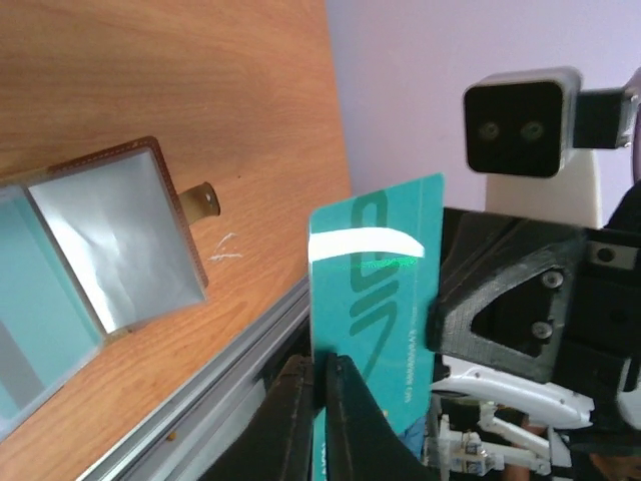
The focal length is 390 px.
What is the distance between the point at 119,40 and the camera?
245mm

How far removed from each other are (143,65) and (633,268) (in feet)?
0.967

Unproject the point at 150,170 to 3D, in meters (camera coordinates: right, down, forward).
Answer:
(-0.088, -0.035, 0.206)

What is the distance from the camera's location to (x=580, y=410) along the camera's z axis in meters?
0.416

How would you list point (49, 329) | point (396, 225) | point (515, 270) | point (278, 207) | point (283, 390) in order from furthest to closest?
1. point (278, 207)
2. point (49, 329)
3. point (515, 270)
4. point (396, 225)
5. point (283, 390)

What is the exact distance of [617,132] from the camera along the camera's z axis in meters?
0.152

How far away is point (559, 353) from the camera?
6.38 inches

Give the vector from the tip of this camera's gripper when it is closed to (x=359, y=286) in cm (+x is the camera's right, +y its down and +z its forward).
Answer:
(1.0, -2.2, 0.1)

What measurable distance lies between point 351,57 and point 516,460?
1051mm

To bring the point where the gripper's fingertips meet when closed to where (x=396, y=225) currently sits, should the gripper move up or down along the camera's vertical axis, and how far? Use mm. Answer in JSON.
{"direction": "up", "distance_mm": 37}

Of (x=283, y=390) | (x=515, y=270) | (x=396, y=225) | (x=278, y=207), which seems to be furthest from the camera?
(x=278, y=207)

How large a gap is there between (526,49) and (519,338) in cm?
56.0

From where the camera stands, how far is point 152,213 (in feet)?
0.688

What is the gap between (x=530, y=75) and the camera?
0.529ft

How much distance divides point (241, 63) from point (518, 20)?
0.432 meters

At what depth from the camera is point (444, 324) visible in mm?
119

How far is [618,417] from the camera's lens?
422 mm

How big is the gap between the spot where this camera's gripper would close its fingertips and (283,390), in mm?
23

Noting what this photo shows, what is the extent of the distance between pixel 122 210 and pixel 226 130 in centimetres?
16.5

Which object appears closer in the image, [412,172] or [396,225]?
[396,225]

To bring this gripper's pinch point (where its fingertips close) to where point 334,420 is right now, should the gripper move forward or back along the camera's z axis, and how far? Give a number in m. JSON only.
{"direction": "back", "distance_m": 0.027}

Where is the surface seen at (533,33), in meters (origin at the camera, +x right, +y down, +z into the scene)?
(0.310, -0.293, 0.558)

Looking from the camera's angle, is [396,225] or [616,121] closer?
[396,225]

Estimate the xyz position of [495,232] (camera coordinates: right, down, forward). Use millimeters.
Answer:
(74, -2, 163)

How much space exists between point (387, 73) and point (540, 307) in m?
0.563

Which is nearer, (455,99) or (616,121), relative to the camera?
(616,121)

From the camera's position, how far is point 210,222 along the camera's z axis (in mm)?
320
